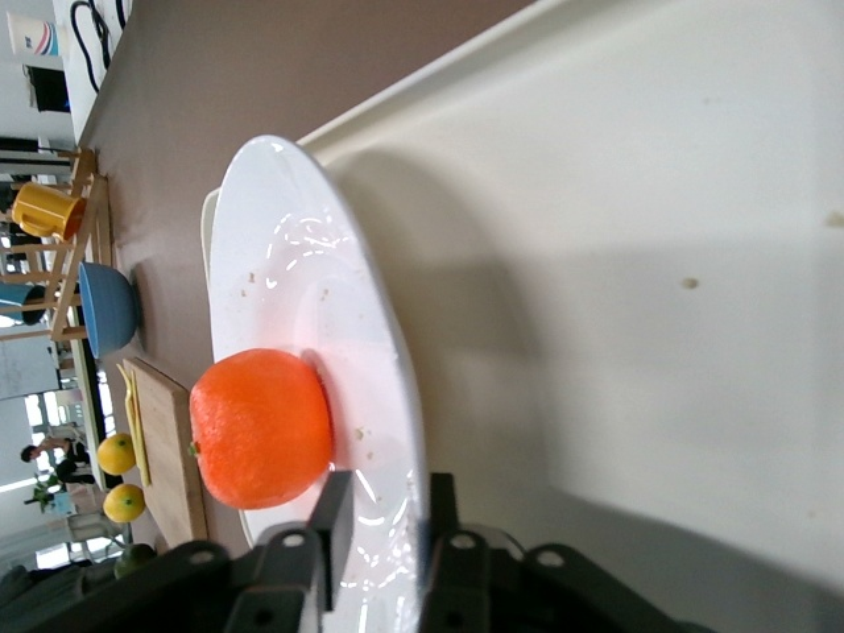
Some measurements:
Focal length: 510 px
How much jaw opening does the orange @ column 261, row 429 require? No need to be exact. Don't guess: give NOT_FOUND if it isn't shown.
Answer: 0.06 meters
